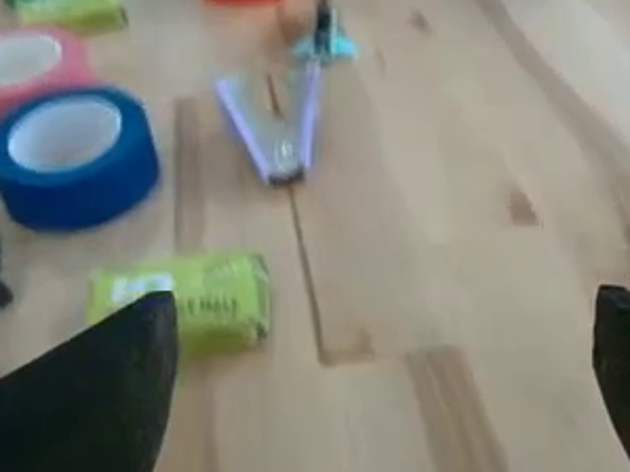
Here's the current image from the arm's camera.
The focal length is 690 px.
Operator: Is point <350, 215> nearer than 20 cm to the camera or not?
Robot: No.
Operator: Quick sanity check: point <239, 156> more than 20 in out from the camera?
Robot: No.
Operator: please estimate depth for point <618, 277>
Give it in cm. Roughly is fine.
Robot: Approximately 22 cm.
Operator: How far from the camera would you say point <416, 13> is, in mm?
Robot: Approximately 355 mm.
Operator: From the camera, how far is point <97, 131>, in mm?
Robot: Approximately 260 mm.
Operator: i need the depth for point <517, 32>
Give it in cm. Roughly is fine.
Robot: Approximately 34 cm.
